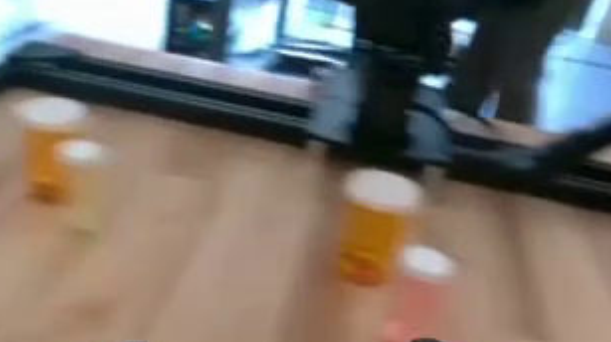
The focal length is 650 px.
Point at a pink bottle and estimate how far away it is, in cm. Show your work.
Pixel: (426, 269)
Endpoints: (393, 294), (443, 307)
Size in pixels = √((443 − 393)² + (307 − 294)²) = 52 px
True size ≈ 2.9 cm
Depth = focal length × true size / size in pixels = 650 × 2.9 / 52 = 36.2 cm
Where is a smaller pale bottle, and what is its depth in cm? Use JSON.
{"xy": [82, 154], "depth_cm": 41.3}
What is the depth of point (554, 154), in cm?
56.3
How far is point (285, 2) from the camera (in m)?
3.006
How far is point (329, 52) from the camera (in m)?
2.864
